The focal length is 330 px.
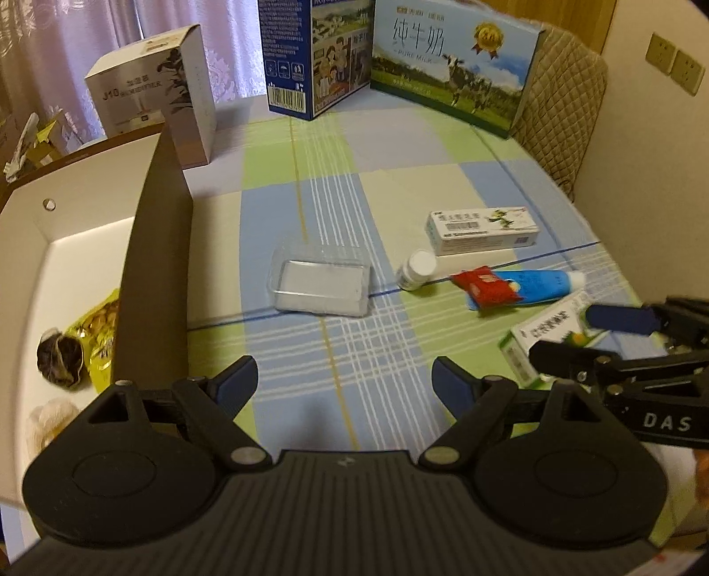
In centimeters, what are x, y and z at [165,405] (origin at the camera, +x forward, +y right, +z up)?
(8.6, -5.6, -3.8)

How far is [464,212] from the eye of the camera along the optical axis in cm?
33.1

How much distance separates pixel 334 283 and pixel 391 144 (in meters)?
0.250

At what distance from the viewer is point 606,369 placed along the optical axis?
0.100 metres

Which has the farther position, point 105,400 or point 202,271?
point 202,271

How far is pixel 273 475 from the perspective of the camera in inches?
2.11

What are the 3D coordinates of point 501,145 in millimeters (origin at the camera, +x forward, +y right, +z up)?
(461, 252, 219)

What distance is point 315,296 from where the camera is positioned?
0.976 ft

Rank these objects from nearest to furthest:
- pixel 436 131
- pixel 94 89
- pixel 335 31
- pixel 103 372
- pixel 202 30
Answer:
pixel 103 372 → pixel 94 89 → pixel 335 31 → pixel 436 131 → pixel 202 30

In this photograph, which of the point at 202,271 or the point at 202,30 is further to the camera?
the point at 202,30

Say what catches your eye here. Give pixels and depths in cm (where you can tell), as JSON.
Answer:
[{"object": "small white bottle", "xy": [416, 270], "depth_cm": 26.7}, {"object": "gold packet", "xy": [99, 336], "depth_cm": 24.0}, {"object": "long white medicine carton", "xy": [483, 230], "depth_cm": 31.8}, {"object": "clear plastic tray", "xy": [319, 283]}, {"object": "red packet", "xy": [484, 285], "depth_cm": 27.7}, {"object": "cow", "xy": [452, 66], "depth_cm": 43.1}]

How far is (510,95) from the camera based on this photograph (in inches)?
16.09

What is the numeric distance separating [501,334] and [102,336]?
14.65 inches

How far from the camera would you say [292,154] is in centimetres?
42.1

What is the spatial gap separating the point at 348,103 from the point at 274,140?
165 mm

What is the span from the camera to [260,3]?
0.333 meters

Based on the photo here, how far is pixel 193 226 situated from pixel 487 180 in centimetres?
37.9

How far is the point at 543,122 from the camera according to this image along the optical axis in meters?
0.642
